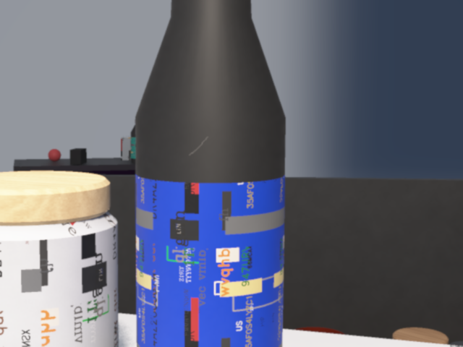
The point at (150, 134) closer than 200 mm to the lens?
nope
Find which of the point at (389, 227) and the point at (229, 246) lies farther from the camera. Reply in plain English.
The point at (389, 227) is more distant.
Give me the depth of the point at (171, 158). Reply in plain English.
286 mm.
